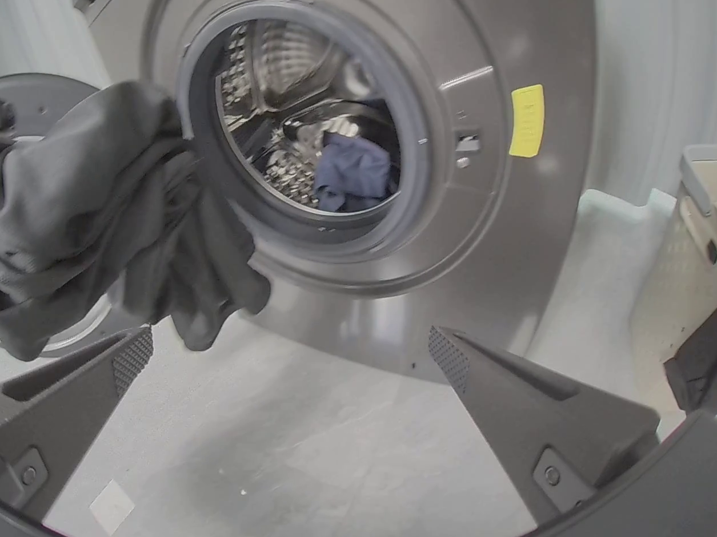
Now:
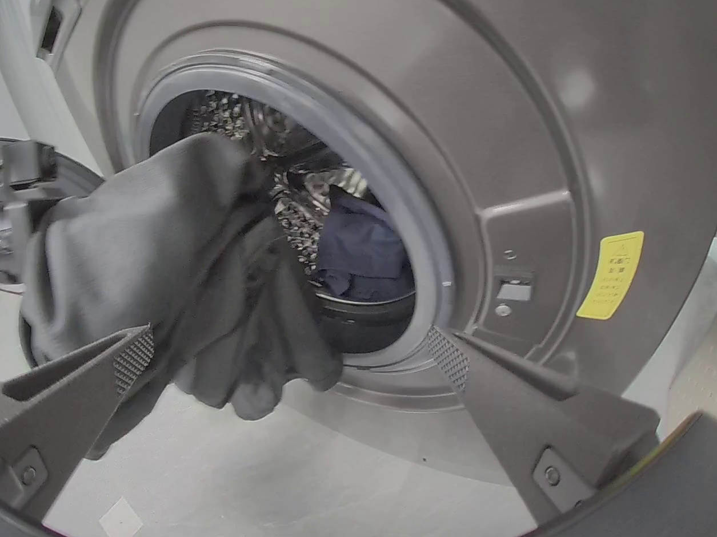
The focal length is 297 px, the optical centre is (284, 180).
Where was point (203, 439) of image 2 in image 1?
[205, 377]
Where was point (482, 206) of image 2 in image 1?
[441, 83]
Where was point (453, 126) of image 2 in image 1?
[419, 30]
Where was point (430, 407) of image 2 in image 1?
[418, 287]
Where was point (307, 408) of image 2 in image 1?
[301, 336]
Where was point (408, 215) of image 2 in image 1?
[394, 92]
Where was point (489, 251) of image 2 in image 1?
[448, 115]
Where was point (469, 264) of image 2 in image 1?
[436, 127]
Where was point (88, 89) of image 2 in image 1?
[128, 30]
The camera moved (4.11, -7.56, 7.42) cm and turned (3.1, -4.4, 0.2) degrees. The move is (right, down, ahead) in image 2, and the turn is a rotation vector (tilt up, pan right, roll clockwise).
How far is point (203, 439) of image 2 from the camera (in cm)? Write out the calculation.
Same point in image 1: (205, 377)
Lens distortion: too large to triangulate
Depth: about 49.5 cm
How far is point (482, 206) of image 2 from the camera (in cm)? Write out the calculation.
Same point in image 1: (441, 83)
Lens distortion: too large to triangulate
Depth: about 12.1 cm
